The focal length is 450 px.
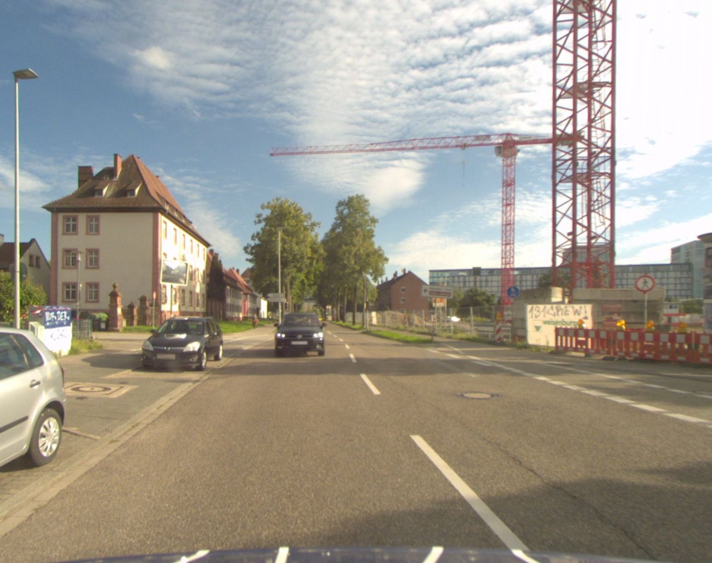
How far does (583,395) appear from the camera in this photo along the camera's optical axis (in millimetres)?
9069

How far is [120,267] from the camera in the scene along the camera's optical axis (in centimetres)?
4143

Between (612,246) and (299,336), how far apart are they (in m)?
17.1

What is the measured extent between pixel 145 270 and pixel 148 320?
20.7 ft

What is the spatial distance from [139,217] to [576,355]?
38587 mm

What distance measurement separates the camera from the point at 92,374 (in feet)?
34.3

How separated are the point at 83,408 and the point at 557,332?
17.1m

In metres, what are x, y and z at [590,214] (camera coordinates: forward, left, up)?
(27.01, -12.15, 3.43)

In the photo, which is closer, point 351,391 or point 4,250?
point 351,391

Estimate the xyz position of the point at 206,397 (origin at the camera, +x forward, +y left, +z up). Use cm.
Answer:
(871, 307, -234)

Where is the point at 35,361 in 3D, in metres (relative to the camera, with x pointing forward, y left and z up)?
(4.34, 3.45, -0.85)

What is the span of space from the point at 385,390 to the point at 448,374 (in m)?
3.07

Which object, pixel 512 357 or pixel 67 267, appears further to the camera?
pixel 67 267

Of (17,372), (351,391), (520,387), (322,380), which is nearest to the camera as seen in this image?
(17,372)

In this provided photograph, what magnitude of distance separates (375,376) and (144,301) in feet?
108

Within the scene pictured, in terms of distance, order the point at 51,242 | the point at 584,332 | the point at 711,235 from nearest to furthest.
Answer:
the point at 711,235
the point at 584,332
the point at 51,242

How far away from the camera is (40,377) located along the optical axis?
418 cm

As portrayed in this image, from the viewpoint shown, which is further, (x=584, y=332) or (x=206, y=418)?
(x=584, y=332)

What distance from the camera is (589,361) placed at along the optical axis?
1650 centimetres

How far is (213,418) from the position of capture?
703 cm

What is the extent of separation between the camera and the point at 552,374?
12208 millimetres

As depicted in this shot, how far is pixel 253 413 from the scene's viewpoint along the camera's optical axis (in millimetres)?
7343

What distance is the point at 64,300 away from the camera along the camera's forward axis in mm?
40547
